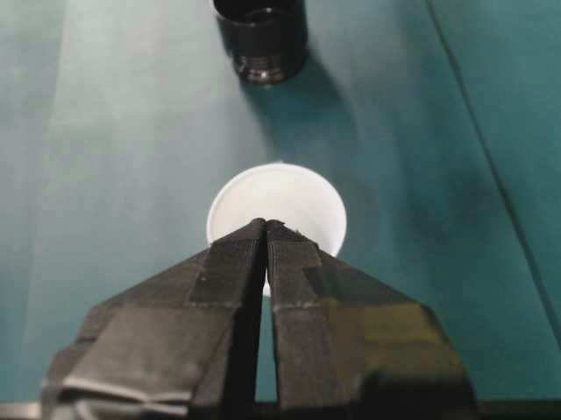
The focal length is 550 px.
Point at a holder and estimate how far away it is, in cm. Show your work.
Pixel: (261, 36)
Endpoints: (223, 42), (307, 42)
Size in pixels = 307 − 223 = 84 px
Physical size ≈ 6.6 cm
Distance = focal length × physical size / size in pixels = 550 × 6.6 / 84 = 43.2 cm
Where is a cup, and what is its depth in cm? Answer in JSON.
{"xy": [280, 193], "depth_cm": 33.6}
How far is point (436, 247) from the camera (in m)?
0.364
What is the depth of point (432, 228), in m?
0.370
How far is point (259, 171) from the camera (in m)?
0.322
